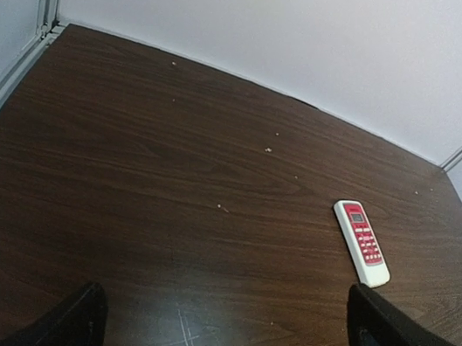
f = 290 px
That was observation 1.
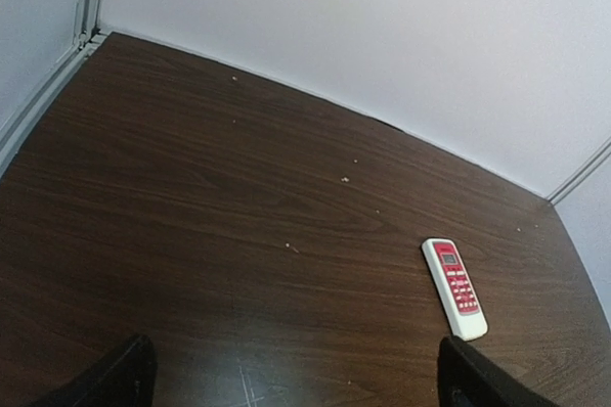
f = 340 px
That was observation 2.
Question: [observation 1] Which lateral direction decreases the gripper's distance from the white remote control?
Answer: Right.

